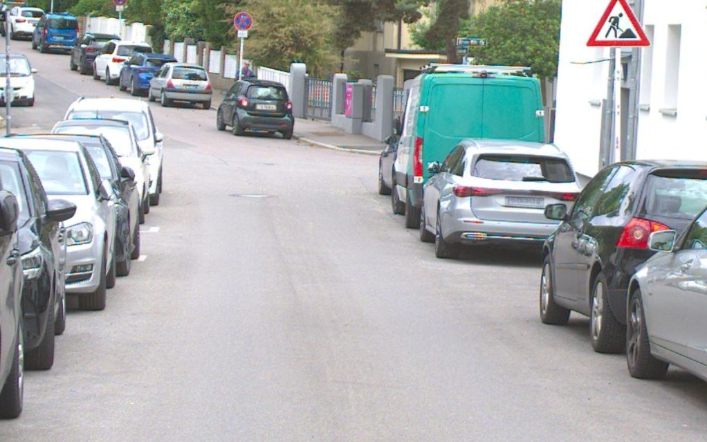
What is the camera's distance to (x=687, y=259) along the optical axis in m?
15.4

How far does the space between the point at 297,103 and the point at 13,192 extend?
52.8m

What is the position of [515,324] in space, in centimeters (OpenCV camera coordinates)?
(138, 88, 2028)

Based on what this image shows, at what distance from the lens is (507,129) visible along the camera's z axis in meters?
34.4

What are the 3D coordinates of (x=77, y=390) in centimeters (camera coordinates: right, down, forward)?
(-170, 104, 1463)

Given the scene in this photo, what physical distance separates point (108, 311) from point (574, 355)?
178 inches

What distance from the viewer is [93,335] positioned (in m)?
18.4

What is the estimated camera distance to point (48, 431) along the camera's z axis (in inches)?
496

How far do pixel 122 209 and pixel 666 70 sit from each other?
17373mm

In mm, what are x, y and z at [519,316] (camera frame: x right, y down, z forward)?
(1501, 858, 21440)

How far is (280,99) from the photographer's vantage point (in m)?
65.1

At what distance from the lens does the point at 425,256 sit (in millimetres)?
29580

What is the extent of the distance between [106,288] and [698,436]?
25.4 feet

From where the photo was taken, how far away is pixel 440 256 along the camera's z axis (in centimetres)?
2960

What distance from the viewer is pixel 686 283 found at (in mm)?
15308

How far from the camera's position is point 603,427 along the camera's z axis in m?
13.5
